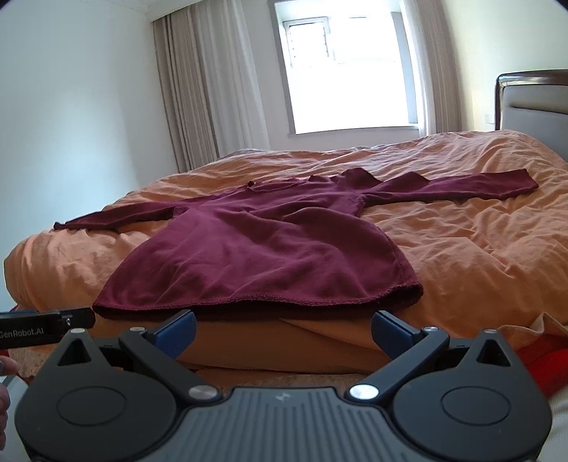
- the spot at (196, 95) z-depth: 276.5 cm
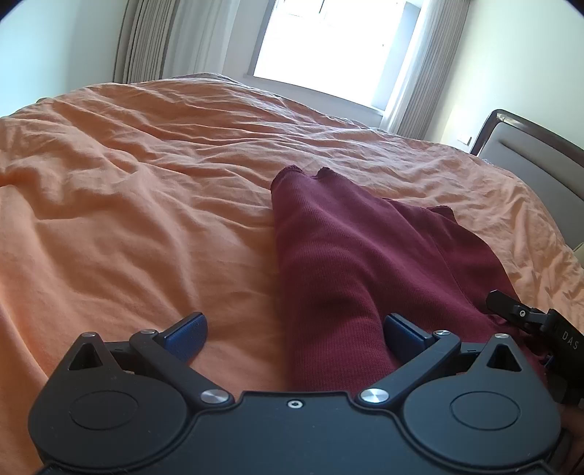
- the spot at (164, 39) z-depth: 175.6 cm
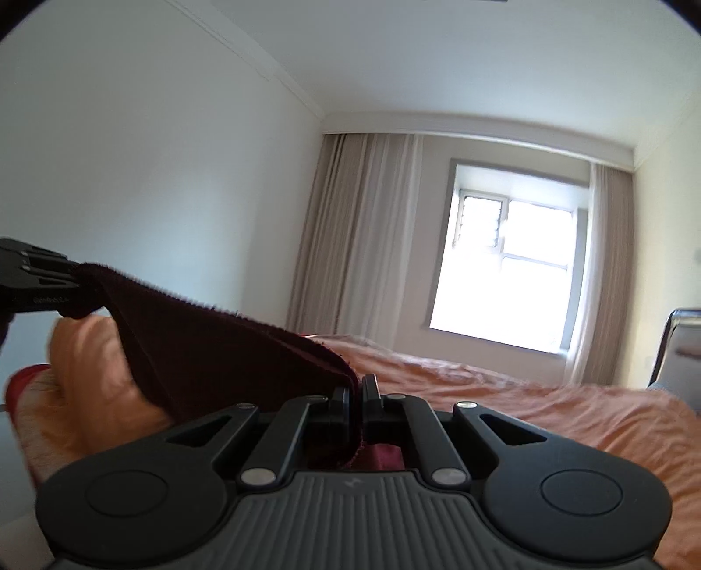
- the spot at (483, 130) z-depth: 254.6 cm
